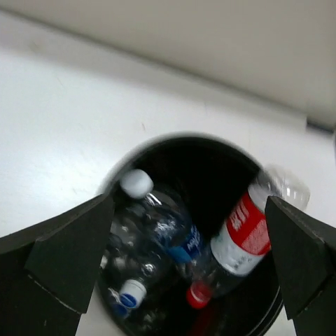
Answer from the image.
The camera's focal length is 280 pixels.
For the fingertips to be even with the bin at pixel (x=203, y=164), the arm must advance 160 mm.
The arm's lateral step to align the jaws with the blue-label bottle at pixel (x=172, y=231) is 27 mm to the left.
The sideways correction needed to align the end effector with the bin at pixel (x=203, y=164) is 12 mm to the right.
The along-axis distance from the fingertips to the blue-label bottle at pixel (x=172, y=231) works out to 77 mm.
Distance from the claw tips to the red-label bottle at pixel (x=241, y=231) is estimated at 196 mm.
